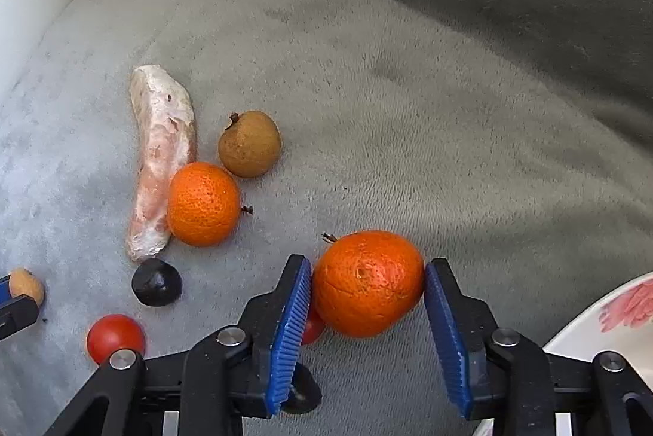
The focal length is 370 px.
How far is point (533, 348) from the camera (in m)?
0.073
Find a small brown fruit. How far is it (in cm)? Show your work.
Position in the image: (250, 145)
Opposite edges: (249, 111), (249, 177)
Span in pixels = 177 - 111 = 66 px
True span: about 2.9 cm
Depth = focal length * true span / span in pixels = 370 * 2.9 / 66 = 16.3 cm
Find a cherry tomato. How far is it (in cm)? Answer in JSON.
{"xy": [114, 332], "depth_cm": 13.5}
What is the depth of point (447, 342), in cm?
8.6
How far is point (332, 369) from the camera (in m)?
0.137
